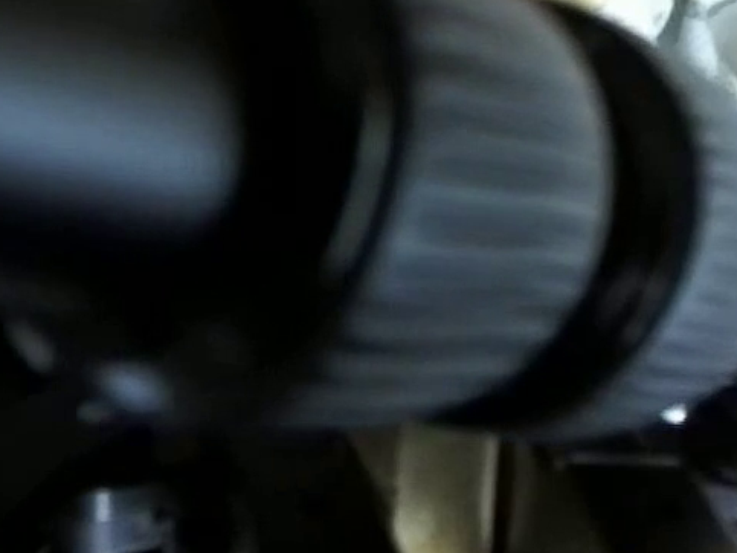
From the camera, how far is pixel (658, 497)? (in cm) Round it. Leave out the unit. 11
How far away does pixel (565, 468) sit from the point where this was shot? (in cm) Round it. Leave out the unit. 11
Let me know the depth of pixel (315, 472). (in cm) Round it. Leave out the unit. 10
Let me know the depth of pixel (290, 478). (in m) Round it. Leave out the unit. 0.10
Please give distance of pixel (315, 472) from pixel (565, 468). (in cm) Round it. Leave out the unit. 2
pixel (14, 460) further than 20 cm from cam No.
